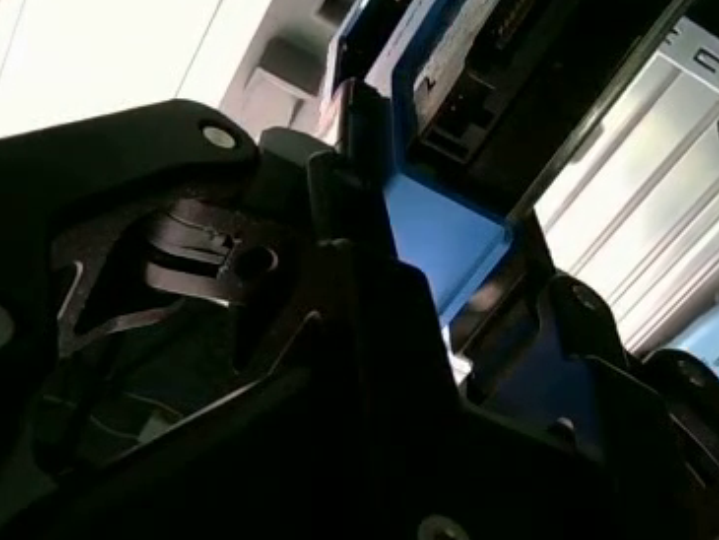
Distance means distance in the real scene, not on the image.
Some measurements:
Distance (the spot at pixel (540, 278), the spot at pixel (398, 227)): 2.5 cm
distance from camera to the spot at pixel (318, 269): 9.9 cm
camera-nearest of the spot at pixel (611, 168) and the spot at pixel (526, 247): the spot at pixel (526, 247)
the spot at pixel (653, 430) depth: 9.6 cm
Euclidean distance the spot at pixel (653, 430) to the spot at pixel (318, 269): 4.6 cm
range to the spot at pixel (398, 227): 13.1 cm
